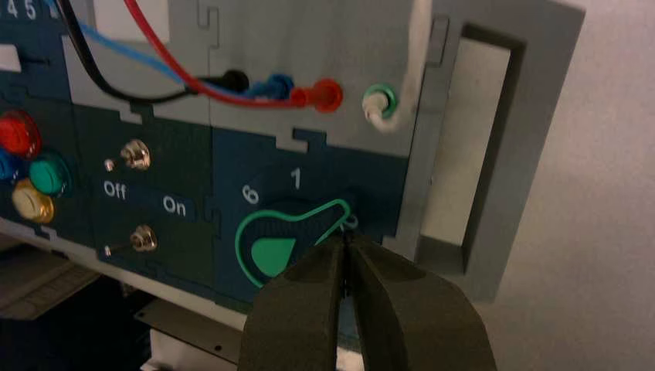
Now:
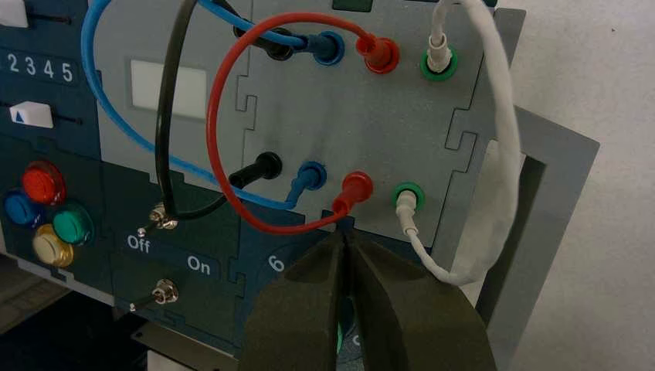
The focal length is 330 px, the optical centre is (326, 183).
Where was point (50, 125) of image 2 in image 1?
[18, 69]
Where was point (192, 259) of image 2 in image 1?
[168, 200]
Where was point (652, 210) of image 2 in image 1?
out of view
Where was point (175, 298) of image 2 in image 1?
[154, 245]
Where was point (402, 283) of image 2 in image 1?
on the gripper
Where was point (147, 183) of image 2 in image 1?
[118, 122]
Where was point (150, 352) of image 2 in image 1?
[152, 331]
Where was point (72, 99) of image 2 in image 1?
[38, 38]
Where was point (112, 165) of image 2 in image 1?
[82, 106]
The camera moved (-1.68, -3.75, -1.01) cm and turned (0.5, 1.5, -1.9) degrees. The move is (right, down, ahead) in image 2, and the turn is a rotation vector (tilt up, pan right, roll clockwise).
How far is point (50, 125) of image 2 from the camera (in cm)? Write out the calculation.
Same point in image 1: (18, 69)
Lens distortion: small
With the camera's turn undone = (18, 69) rotated by (-0.5, -1.5, 1.9) degrees = (6, 59)
Parallax in y = 59 − 125 = -66 px
Pixels from centre = 59 − 183 = -124 px
Depth = (focal length × move down − pixels from centre × move ahead) / parallax = (330 × (-3.75) − (-124) × (-1.01)) / (-66) = (-1237.5 − 125.24) / (-66) = -1362.74 / (-66) = 20.6 cm
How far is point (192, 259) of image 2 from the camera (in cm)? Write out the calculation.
Same point in image 1: (168, 200)
Lens distortion: small
With the camera's turn undone = (168, 200) rotated by (-0.5, -1.5, 1.9) degrees = (157, 198)
Parallax in y = 198 − 259 = -61 px
Pixels from centre = 198 − 183 = 15 px
Depth = (focal length × move down − pixels from centre × move ahead) / parallax = (330 × (-3.75) − 15 × (-1.01)) / (-61) = (-1237.5 − (-15.15)) / (-61) = -1222.35 / (-61) = 20.0 cm
